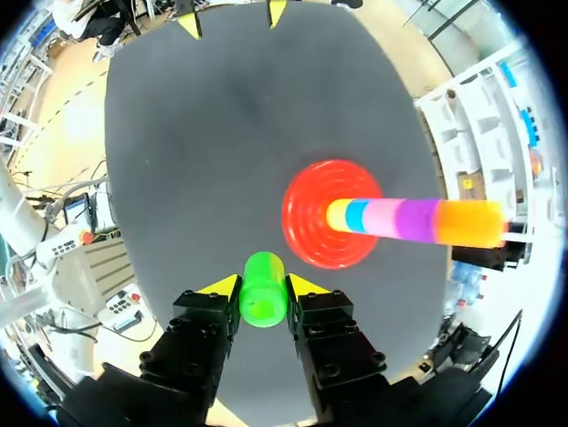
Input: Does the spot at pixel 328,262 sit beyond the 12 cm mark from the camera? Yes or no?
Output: Yes.
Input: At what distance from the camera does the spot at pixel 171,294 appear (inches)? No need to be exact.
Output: I'd say 10 in.
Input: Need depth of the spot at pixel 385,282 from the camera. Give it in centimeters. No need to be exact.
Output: Its depth is about 32 cm.
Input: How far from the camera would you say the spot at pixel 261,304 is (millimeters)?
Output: The depth is 83 mm.
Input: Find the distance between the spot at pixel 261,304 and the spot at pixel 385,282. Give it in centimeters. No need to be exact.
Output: I get 33 cm.
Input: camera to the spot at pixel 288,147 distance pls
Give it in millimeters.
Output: Somewhere near 284 mm.
